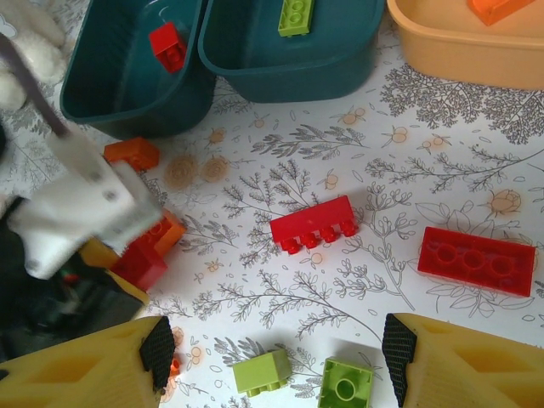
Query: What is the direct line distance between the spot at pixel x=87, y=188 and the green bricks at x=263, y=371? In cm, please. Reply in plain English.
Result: Roughly 16.5 centimetres in a straight line.
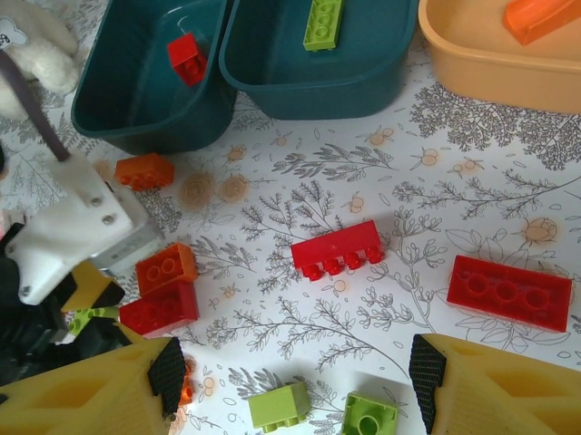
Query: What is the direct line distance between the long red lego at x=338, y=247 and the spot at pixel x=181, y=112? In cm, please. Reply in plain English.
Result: Roughly 17.6 centimetres in a straight line.
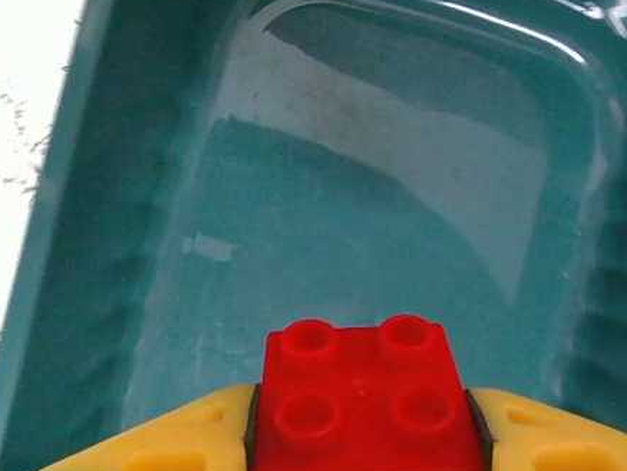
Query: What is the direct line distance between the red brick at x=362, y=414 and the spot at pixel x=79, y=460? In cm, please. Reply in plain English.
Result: Roughly 3.6 centimetres in a straight line.
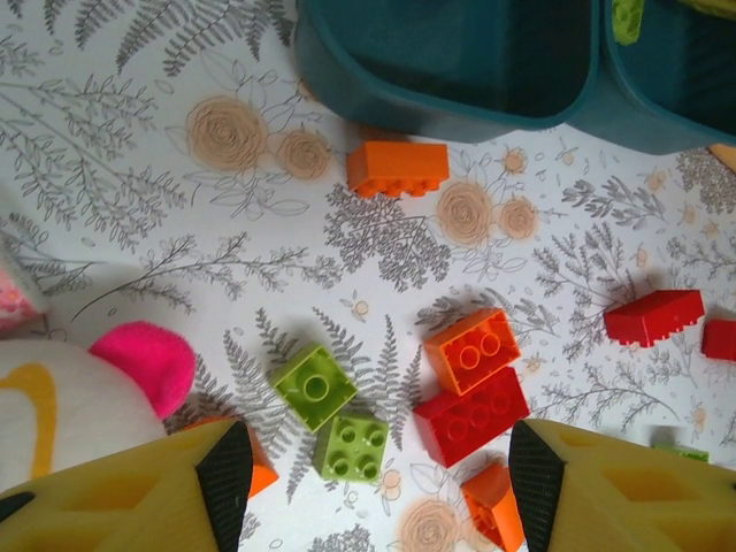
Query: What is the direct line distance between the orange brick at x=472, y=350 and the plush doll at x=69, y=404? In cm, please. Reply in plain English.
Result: Roughly 19.3 centimetres in a straight line.
